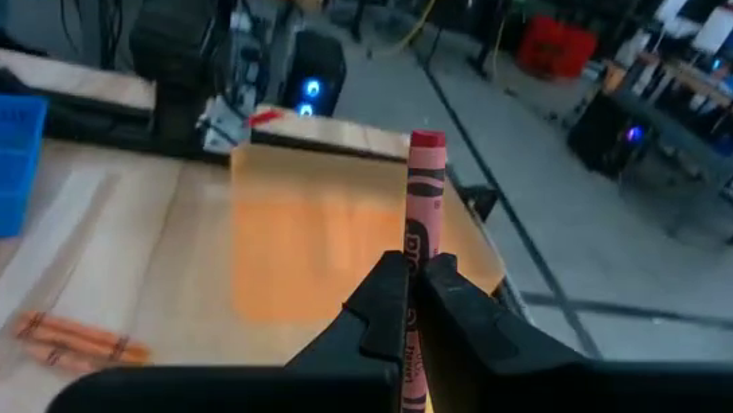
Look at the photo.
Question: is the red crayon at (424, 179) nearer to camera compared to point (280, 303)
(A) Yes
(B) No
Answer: (A) Yes

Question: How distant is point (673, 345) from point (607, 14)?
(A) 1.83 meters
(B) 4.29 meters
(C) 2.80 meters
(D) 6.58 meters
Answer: (B) 4.29 meters

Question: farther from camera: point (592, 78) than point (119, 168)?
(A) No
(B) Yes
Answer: (B) Yes

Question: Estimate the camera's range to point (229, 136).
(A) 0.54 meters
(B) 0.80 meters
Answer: (A) 0.54 meters

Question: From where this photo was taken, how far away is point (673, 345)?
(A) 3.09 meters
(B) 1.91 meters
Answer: (B) 1.91 meters

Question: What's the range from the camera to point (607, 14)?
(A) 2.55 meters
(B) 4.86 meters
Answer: (B) 4.86 meters

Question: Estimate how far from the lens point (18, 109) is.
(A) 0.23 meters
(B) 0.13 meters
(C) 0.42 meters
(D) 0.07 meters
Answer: (C) 0.42 meters

